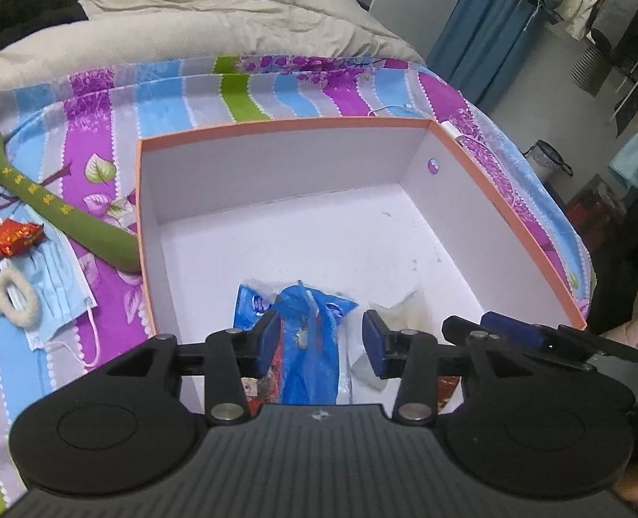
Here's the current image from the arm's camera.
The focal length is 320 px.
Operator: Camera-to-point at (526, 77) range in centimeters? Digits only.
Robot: 150.5
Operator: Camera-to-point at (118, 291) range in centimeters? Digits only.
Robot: 26.9
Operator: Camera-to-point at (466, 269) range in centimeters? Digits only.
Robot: 36.6
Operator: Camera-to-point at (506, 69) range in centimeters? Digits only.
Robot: 150.8
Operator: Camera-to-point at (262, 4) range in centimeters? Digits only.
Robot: 56.5
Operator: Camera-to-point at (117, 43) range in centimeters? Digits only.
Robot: 35.5
